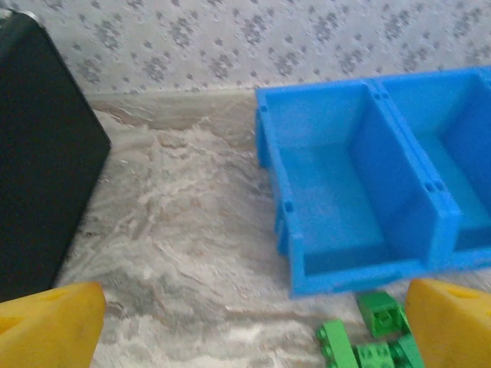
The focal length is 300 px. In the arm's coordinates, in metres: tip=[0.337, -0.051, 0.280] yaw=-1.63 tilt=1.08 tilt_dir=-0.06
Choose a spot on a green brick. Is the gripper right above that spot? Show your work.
Green brick: at (331, 335)
Going straight down, the gripper lands: below the picture
Error right in the picture ≈ 0.078 m
Error up in the picture ≈ 0.029 m
Picture right, in the arm's axes = (cos(yaw), sin(yaw)) = (cos(-1.63), sin(-1.63)) = (-0.059, -0.998)
Picture up, in the arm's axes = (-sin(yaw), cos(yaw)) = (0.998, -0.059)
Move = error right * picture right + error up * picture up = 0.078 * (-0.059, -0.998) + 0.029 * (0.998, -0.059) = (0.024, -0.080) m
New position = tip + move = (0.337, -0.051) + (0.024, -0.080) = (0.361, -0.131) m
Distance to move = sqrt(0.024^2 + (-0.080)^2) = 0.084 m
Lined up (within 0.02 m)? 0.084 >= 0.02, so no
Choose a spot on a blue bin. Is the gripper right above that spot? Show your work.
Blue bin: at (364, 222)
Going straight down, the gripper lands: below the picture
Error right in the picture ≈ 0.146 m
Error up in the picture ≈ 0.167 m
Picture right, in the arm's axes = (cos(yaw), sin(yaw)) = (cos(-1.63), sin(-1.63)) = (-0.059, -0.998)
Picture up, in the arm's axes = (-sin(yaw), cos(yaw)) = (0.998, -0.059)
Move = error right * picture right + error up * picture up = 0.146 * (-0.059, -0.998) + 0.167 * (0.998, -0.059) = (0.158, -0.156) m
New position = tip + move = (0.337, -0.051) + (0.158, -0.156) = (0.495, -0.207) m
Distance to move = sqrt(0.158^2 + (-0.156)^2) = 0.222 m
Lined up (within 0.02 m)? 0.222 >= 0.02, so no
